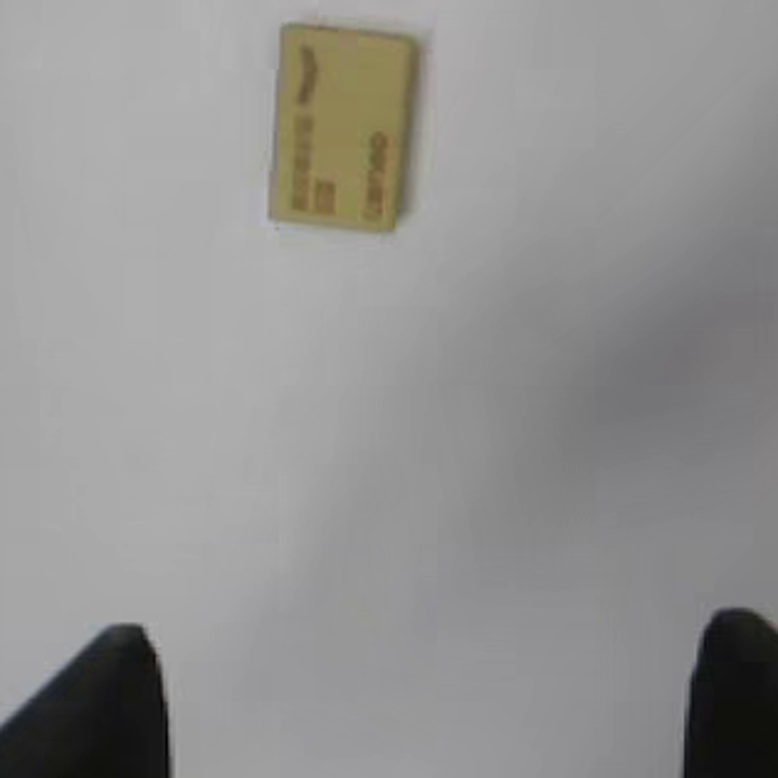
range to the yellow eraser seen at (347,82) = 20 cm.
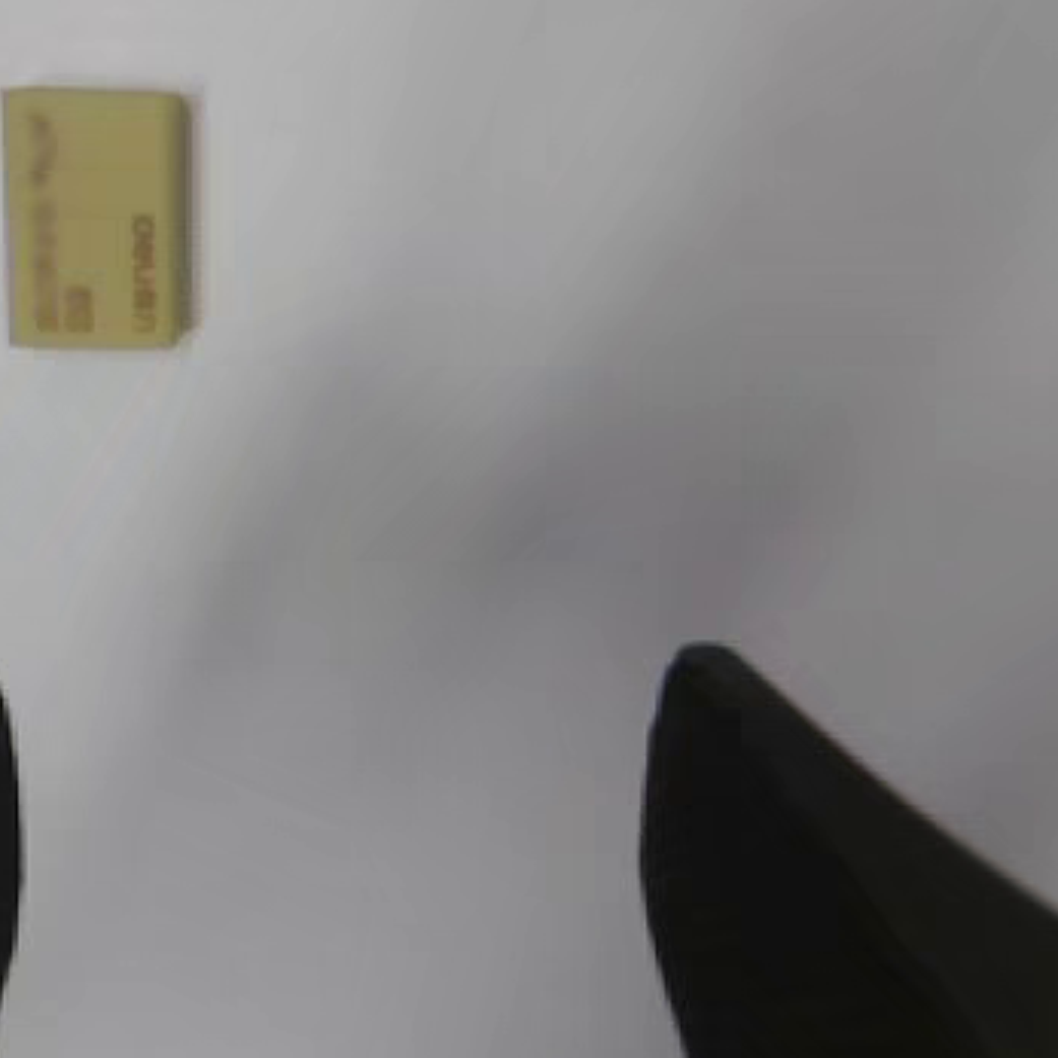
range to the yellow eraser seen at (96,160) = 18 cm.
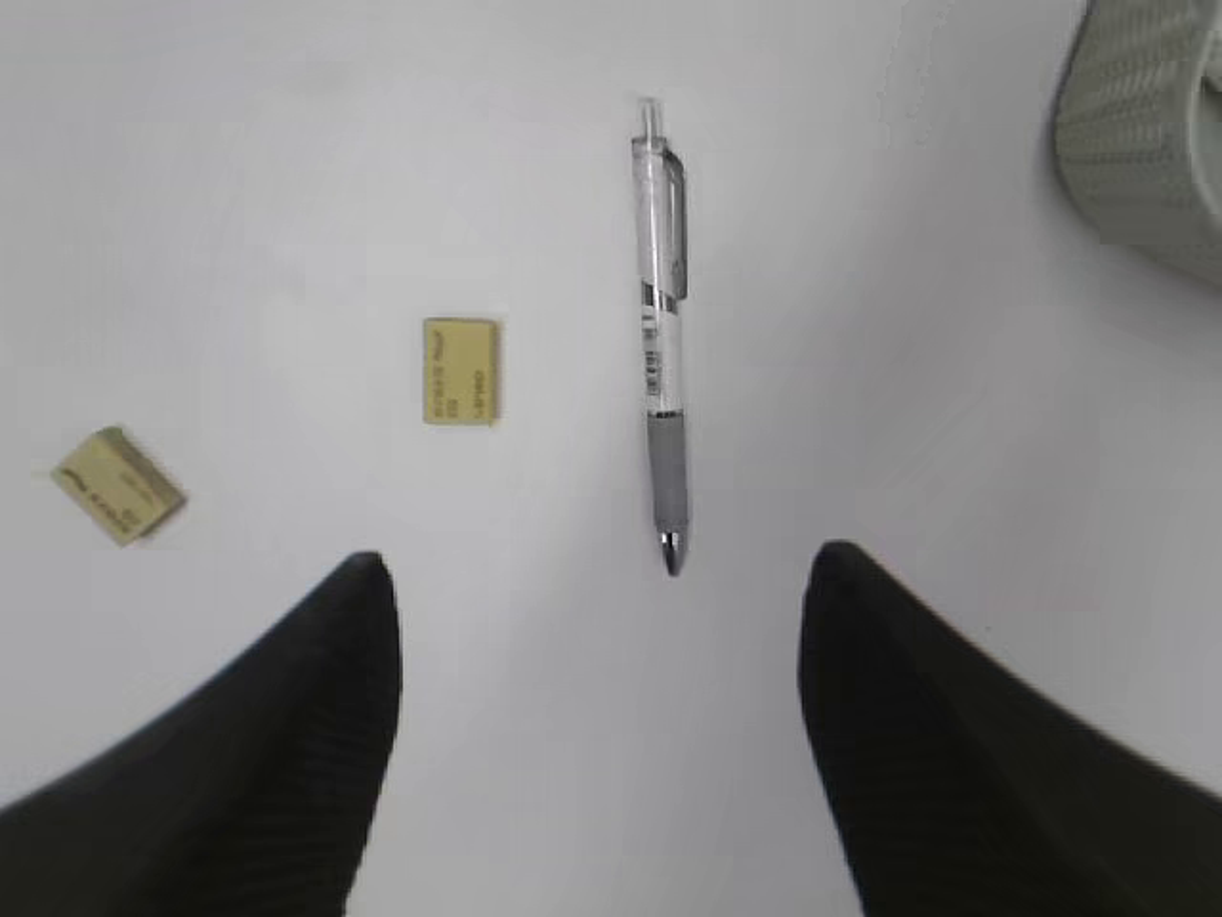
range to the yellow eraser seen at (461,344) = 28 cm.
